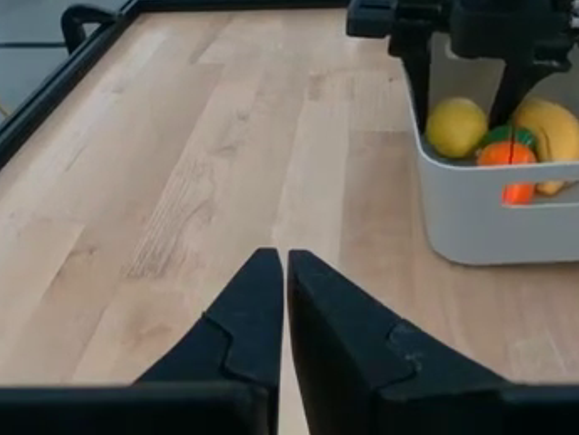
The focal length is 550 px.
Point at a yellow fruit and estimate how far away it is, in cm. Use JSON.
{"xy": [455, 128], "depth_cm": 37.7}
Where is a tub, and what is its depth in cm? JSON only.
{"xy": [536, 219], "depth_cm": 30.0}
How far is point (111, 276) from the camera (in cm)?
37.4
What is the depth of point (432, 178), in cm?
30.6
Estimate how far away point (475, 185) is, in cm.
29.5
